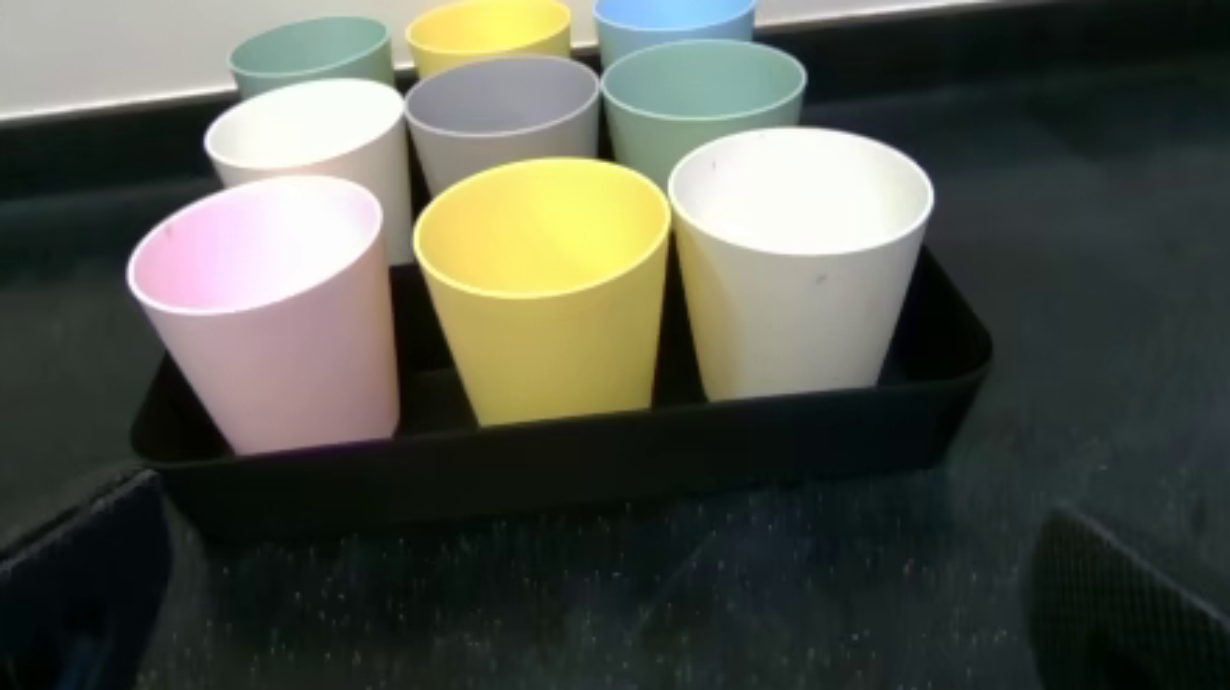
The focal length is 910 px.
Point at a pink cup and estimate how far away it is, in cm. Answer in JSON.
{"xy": [255, 269], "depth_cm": 30.3}
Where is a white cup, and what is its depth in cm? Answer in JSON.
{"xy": [798, 199], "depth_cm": 29.4}
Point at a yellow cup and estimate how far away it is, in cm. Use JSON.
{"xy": [543, 233], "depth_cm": 29.9}
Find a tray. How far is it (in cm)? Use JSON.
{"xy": [448, 470], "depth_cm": 27.3}
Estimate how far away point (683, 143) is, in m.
0.322
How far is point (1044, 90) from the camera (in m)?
0.486
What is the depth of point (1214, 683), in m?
0.070
